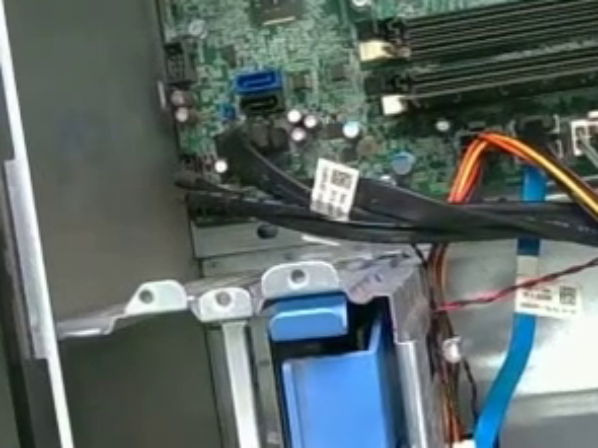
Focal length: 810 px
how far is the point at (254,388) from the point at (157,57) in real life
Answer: 173mm
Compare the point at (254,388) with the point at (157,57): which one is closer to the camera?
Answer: The point at (254,388)
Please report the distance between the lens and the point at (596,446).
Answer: 317mm
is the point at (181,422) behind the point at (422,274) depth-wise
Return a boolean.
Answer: True
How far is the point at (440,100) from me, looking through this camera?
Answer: 290mm
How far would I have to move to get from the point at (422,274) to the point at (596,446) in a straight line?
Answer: 127mm
